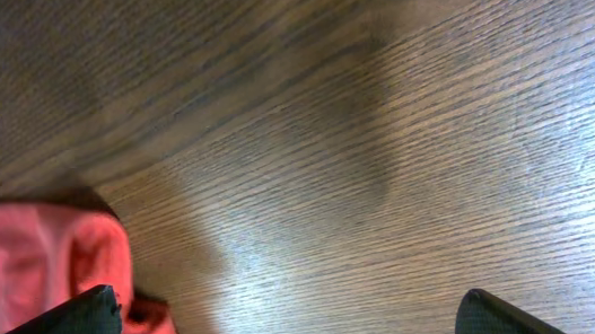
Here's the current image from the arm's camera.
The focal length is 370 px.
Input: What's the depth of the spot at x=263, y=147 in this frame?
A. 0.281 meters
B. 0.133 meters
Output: B
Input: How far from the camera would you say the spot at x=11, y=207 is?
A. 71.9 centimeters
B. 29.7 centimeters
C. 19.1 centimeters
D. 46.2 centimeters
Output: C
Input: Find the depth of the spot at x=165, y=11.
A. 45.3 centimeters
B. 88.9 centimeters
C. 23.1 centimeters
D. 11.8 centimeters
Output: D
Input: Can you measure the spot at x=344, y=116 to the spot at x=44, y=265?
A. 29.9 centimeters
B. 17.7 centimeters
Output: B
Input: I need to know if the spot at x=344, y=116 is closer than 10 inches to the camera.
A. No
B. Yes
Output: B
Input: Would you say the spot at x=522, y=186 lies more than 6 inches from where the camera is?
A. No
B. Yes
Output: A
